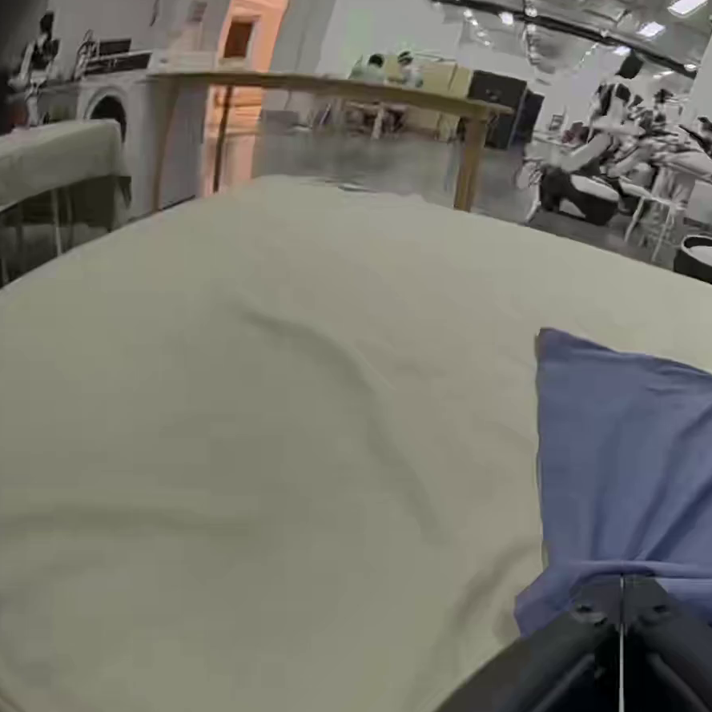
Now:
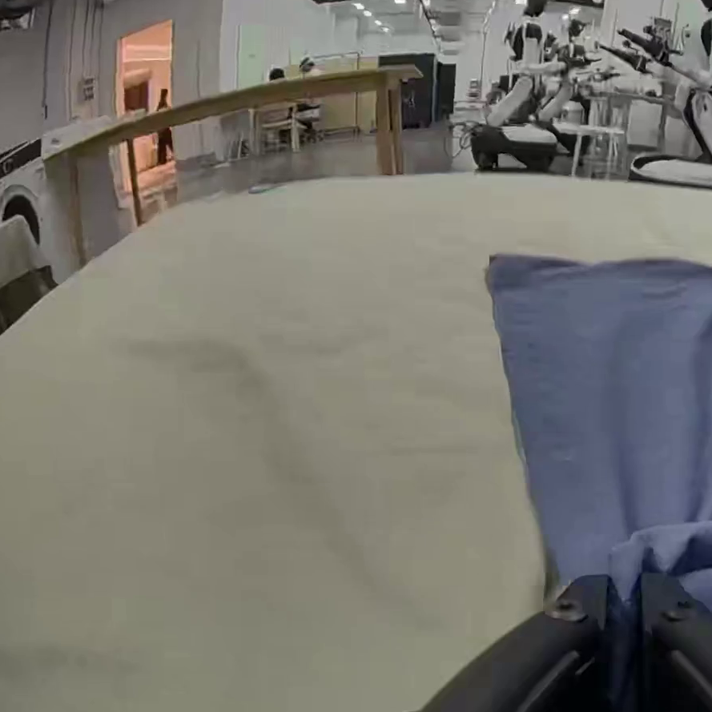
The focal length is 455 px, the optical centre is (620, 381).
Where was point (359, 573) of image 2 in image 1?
[422, 531]
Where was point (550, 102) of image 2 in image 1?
[623, 160]
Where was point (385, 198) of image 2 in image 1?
[459, 240]
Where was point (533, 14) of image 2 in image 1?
[627, 76]
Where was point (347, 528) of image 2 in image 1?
[417, 503]
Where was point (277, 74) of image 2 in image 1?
[376, 60]
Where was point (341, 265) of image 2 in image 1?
[421, 297]
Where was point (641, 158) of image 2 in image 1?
[693, 238]
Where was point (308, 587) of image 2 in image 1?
[386, 532]
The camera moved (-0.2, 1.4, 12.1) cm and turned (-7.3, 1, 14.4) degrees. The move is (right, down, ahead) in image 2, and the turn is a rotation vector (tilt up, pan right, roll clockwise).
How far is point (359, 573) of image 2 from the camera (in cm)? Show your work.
Match in image 1: (422, 531)
Lens distortion: too large to triangulate
Estimated depth ≈ 15.6 cm
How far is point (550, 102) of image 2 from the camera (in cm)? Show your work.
Match in image 1: (623, 160)
Lens distortion: too large to triangulate
Estimated depth ≈ 424.7 cm
